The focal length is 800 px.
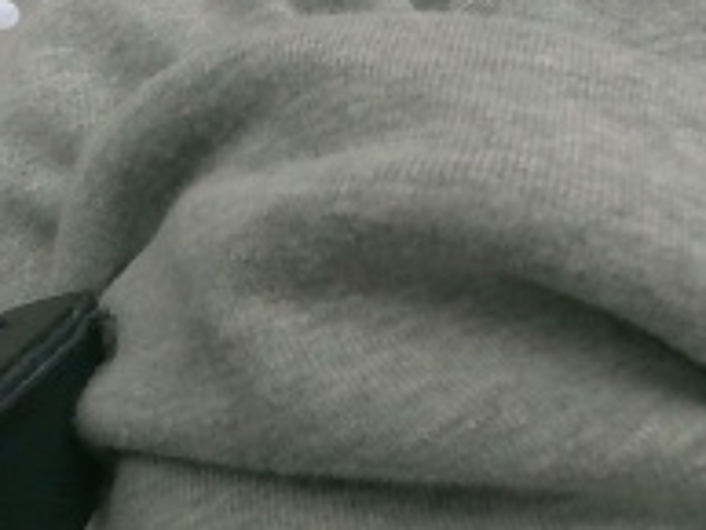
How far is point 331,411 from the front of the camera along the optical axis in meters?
0.064

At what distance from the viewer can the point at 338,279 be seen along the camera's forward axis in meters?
0.067

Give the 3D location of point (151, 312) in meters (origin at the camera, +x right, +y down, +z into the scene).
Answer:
(-0.020, 0.005, 0.080)

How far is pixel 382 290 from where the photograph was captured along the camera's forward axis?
0.220ft

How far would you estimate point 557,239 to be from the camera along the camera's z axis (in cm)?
6.3

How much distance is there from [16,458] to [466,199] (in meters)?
0.047

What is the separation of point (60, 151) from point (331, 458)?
0.193 feet

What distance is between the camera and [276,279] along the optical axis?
6.8cm

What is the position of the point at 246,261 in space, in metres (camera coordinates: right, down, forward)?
(-0.009, 0.000, 0.069)

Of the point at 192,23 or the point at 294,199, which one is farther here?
the point at 192,23

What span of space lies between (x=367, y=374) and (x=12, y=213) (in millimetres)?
60

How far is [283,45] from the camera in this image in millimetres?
74

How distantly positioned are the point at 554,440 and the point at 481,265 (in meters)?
0.015

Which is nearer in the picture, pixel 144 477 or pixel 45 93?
pixel 144 477

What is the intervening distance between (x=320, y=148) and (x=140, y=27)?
0.041m

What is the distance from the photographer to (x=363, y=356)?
6.6cm

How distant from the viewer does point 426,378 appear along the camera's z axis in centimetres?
6.4

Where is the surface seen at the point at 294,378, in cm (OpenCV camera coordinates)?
(-0.5, 0.9, 6.6)

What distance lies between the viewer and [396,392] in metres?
0.064

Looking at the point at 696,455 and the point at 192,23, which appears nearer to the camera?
the point at 696,455
